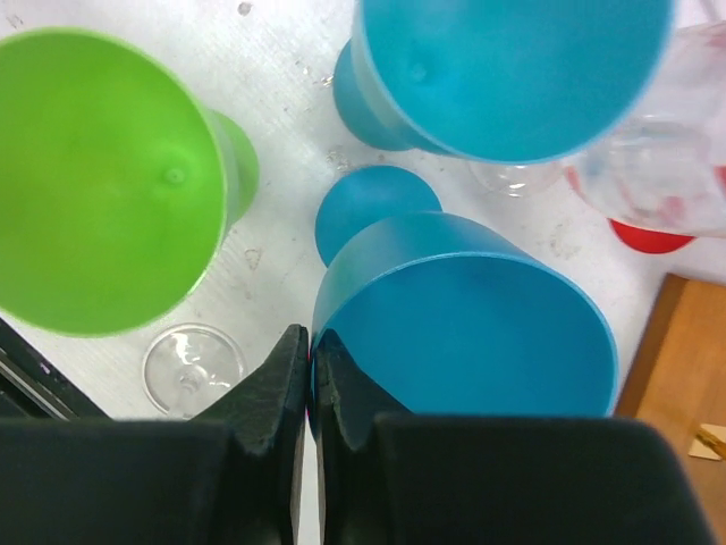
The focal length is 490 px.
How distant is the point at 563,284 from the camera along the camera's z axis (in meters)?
0.131

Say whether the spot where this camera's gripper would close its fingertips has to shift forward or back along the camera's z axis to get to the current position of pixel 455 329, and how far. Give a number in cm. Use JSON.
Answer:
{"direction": "forward", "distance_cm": 2.4}

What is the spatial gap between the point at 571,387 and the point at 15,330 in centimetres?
32.2

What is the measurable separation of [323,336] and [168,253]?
10.3 centimetres

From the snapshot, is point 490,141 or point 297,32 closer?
point 490,141

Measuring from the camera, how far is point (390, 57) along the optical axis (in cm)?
23.3

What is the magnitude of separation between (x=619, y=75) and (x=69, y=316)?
176 mm

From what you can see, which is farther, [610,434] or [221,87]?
[221,87]

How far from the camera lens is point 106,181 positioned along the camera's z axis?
0.667 feet

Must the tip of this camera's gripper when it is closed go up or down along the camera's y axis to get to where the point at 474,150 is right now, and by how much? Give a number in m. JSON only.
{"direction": "up", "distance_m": 0.055}

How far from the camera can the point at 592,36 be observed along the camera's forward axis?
0.156m

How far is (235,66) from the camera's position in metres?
0.275

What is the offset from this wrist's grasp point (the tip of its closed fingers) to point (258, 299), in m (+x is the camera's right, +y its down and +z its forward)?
(-0.051, -0.001, 0.162)

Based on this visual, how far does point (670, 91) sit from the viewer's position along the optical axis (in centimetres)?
14.8

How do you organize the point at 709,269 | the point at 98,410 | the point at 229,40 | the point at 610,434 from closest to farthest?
the point at 610,434 < the point at 229,40 < the point at 98,410 < the point at 709,269

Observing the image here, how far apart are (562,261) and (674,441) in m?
0.148

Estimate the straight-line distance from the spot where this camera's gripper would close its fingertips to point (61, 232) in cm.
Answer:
10.1

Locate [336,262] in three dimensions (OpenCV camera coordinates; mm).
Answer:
(-9, -3, 153)

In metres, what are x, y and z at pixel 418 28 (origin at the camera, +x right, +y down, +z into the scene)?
(0.024, -0.110, 0.223)

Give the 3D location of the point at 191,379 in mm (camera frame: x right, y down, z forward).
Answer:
(-114, 71, 317)

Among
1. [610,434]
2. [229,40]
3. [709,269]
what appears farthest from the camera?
[709,269]

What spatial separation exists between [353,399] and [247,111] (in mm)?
236

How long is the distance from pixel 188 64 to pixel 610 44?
216 mm

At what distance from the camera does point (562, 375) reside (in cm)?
14.5

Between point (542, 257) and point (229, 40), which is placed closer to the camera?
point (229, 40)

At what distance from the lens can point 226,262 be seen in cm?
30.2

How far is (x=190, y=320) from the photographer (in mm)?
307
